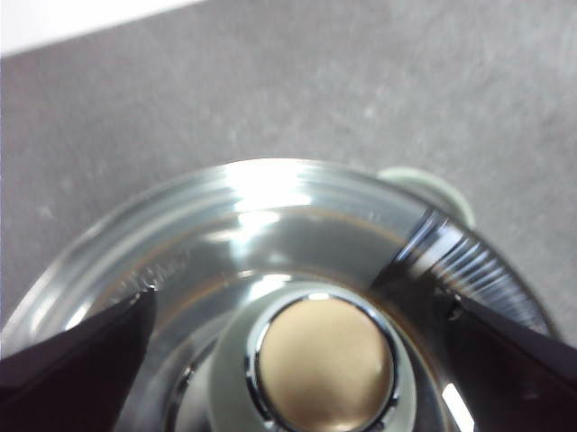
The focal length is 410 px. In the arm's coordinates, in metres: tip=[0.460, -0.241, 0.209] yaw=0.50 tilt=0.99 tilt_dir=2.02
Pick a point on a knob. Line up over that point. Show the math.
Knob: at (324, 360)
Spot straight below the gripper: (295, 299)
Error right in the image ≈ 0.009 m
Error up in the image ≈ -0.020 m
Image right, in the arm's axes = (cos(yaw), sin(yaw)) = (cos(0.50), sin(0.50)) = (0.878, 0.479)
Image up, in the arm's axes = (-sin(yaw), cos(yaw)) = (-0.479, 0.878)
Move = error right × image right + error up × image up = 0.009 × (0.878, 0.479) + (-0.020) × (-0.479, 0.878) = (0.017, -0.013) m
New position = tip + move = (0.460, -0.241) + (0.017, -0.013) = (0.477, -0.254) m
Distance to move = √(0.017² + (-0.013)²) = 0.021 m
Lined up to begin with (within 0.02 m)? 0.021 ≥ 0.02, so no
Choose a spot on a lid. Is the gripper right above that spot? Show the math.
Lid: at (270, 207)
Spot straight below the gripper: (295, 299)
Error right in the image ≈ -0.009 m
Error up in the image ≈ 0.079 m
Image right, in the arm's axes = (cos(yaw), sin(yaw)) = (cos(0.50), sin(0.50)) = (0.878, 0.479)
Image up, in the arm's axes = (-sin(yaw), cos(yaw)) = (-0.479, 0.878)
Move = error right × image right + error up × image up = -0.009 × (0.878, 0.479) + 0.079 × (-0.479, 0.878) = (-0.046, 0.065) m
New position = tip + move = (0.460, -0.241) + (-0.046, 0.065) = (0.414, -0.176) m
Distance to move = √((-0.046)² + 0.065²) = 0.080 m
Lined up (within 0.02 m)? 0.080 ≥ 0.02, so no
